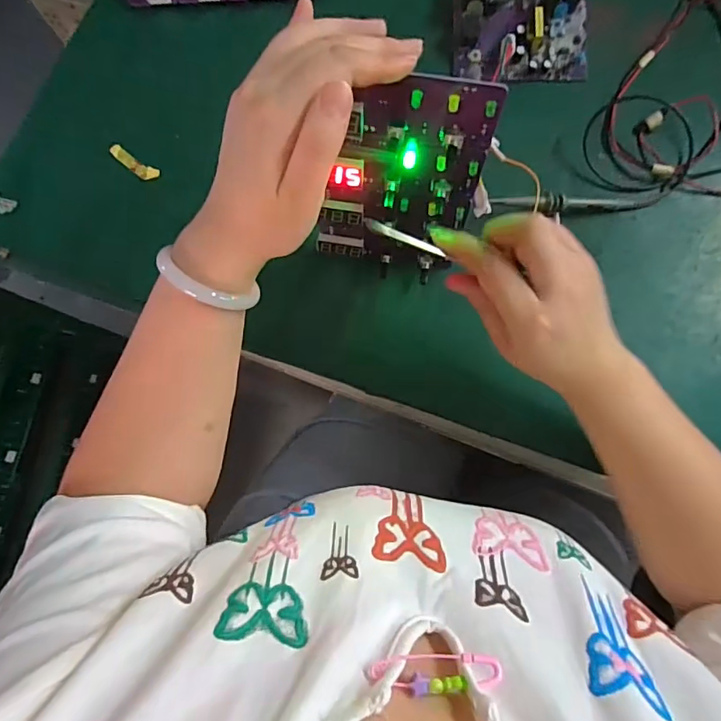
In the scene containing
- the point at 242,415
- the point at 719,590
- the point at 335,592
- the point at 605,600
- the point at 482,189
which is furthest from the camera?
the point at 242,415

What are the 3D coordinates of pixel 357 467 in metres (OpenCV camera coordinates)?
(-0.004, 0.119, 0.578)

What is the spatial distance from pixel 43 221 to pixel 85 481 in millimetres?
258

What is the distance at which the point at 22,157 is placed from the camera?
44.4 cm

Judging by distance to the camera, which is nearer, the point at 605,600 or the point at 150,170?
the point at 605,600

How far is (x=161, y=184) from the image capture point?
46.0cm

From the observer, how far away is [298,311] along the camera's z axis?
1.427ft

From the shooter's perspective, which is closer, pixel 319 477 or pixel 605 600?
pixel 605 600

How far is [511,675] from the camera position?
0.750 ft

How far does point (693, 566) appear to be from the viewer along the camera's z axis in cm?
33.5

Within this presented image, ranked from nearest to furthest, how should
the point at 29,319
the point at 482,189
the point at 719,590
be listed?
1. the point at 719,590
2. the point at 482,189
3. the point at 29,319

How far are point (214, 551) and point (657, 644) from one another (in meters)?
0.235

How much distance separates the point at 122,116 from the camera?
1.503ft

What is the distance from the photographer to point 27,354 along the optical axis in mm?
658

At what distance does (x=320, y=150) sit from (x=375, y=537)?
0.207 m

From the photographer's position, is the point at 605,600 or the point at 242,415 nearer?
the point at 605,600

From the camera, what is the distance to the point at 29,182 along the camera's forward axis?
0.447 m

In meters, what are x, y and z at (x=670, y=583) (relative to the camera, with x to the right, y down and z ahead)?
(0.211, 0.150, 0.346)

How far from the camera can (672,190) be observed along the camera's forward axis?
16.69 inches

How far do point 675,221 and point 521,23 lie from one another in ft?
0.732

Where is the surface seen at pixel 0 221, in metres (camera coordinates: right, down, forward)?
(-0.327, -0.128, 0.457)

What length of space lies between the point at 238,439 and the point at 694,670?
961 millimetres

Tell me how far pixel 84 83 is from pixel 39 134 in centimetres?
6.5
